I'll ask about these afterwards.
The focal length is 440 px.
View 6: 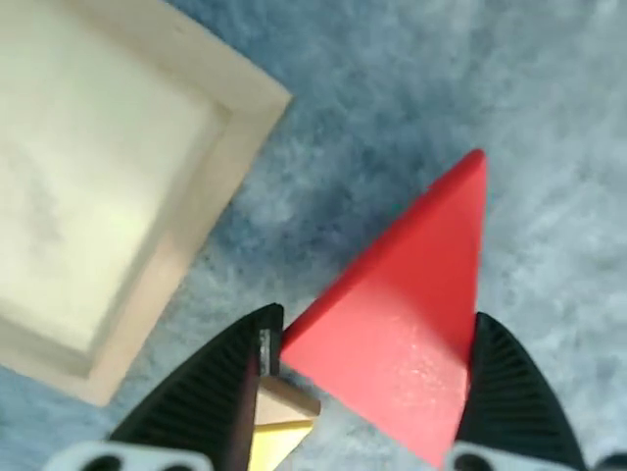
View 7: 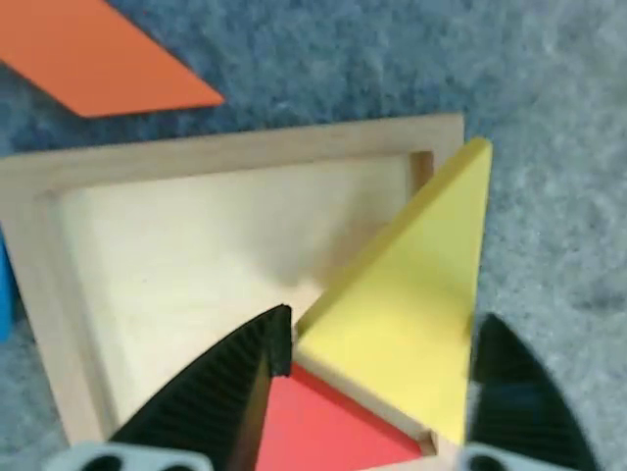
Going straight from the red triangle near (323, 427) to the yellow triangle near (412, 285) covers 0.059 m.
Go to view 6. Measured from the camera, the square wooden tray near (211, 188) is 0.106 m away.
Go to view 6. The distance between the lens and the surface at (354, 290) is 0.101 m.
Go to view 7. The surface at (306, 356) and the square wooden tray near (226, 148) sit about 0.068 m from each other.
